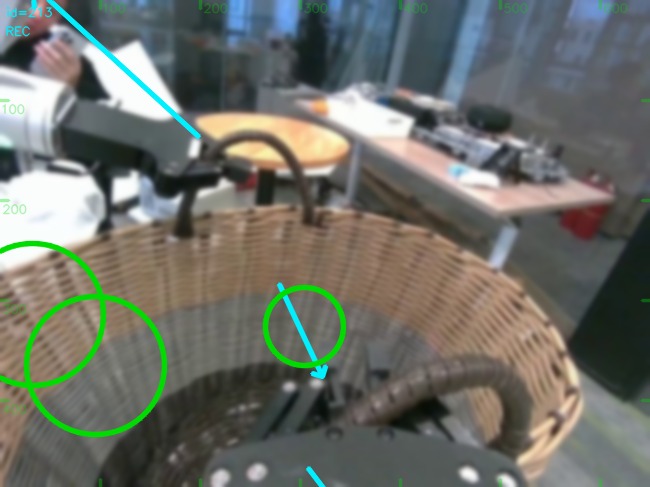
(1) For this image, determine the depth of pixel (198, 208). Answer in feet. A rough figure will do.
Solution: 7 feet.
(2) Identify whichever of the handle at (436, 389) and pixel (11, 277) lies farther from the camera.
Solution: Pixel (11, 277).
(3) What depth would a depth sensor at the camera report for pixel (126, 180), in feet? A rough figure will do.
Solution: 8 feet.
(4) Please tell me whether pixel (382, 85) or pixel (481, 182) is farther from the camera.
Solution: Pixel (382, 85).
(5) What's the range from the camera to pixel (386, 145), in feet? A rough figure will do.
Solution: 5 feet.
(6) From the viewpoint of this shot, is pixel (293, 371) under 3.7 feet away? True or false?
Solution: True.
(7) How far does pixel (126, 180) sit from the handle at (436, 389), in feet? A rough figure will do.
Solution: 8 feet.
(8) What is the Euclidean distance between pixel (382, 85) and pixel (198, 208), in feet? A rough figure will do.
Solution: 4 feet.
